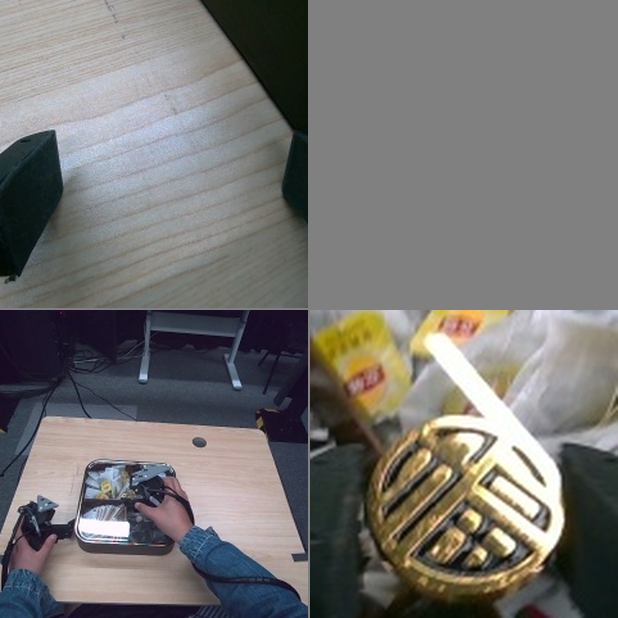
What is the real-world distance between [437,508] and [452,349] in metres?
0.06

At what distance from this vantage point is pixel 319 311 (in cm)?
17.4

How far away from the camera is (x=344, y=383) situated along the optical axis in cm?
16.9

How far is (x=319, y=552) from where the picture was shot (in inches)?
2.78

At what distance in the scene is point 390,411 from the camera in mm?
168

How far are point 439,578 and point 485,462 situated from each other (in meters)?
0.02

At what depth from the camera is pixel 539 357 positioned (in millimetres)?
153

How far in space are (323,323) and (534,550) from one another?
0.12 metres

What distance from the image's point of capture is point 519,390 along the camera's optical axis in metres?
0.15

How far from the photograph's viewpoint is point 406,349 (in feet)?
0.55

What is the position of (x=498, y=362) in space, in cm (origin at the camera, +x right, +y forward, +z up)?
(0.9, 14.9, 2.7)

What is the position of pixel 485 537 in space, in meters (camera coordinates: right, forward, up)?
(0.003, 0.090, -0.012)

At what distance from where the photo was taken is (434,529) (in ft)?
0.30

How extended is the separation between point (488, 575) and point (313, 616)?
2.8 cm

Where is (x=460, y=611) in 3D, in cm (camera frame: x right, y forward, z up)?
(-0.1, 11.7, -3.1)

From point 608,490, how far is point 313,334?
122 millimetres

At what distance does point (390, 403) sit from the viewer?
0.550 ft

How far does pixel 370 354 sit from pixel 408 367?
0.040 feet
